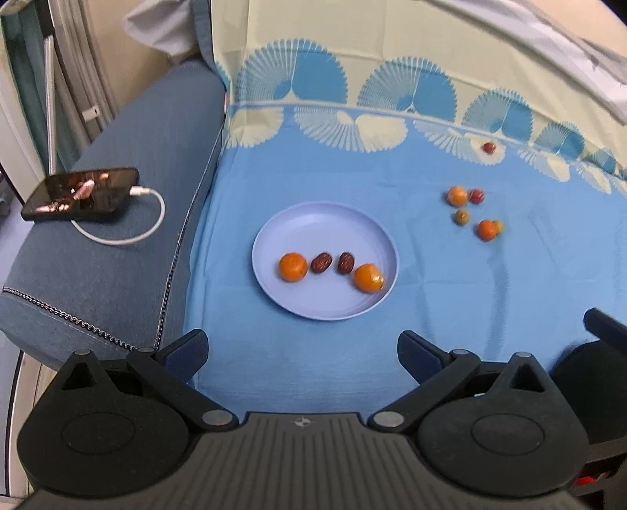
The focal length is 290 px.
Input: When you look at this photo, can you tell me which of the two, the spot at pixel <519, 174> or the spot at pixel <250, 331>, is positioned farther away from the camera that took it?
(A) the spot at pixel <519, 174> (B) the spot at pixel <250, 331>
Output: A
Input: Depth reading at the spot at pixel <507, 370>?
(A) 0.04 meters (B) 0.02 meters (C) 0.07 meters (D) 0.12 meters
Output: C
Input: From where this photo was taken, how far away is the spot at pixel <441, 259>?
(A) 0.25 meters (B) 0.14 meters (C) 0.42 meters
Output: C
